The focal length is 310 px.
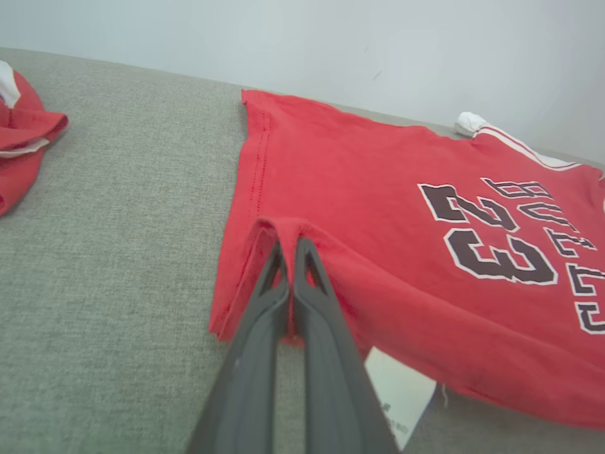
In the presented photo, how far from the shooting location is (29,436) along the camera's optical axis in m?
0.092

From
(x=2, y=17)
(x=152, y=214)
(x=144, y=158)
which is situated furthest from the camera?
(x=2, y=17)

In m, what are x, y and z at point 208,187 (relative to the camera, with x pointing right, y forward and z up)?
(-0.059, 0.189, 0.025)

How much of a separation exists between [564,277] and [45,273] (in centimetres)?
32.8

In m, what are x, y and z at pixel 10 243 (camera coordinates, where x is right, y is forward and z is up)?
(-0.139, 0.133, -0.007)

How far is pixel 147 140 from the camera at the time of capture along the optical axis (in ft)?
0.685

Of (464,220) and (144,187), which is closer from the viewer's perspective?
(144,187)

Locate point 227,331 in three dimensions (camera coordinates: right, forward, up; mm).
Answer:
(-32, 128, -45)

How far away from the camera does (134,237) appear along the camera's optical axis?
15.2 cm

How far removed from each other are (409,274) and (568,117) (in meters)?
0.681

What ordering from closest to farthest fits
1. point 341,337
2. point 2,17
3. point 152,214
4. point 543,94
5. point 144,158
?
point 341,337
point 152,214
point 144,158
point 2,17
point 543,94

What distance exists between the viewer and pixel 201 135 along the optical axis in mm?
228

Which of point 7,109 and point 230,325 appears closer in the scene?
point 230,325

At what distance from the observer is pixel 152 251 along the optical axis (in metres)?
0.149

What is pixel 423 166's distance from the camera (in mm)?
288

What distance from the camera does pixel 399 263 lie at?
194 millimetres

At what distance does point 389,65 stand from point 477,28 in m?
0.142

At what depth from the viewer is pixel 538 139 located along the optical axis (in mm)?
645

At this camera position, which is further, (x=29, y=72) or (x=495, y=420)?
(x=29, y=72)

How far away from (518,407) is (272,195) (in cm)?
17.5

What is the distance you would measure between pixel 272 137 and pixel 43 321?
19.3cm

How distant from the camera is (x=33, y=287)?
123 mm

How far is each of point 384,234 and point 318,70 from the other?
0.392 meters
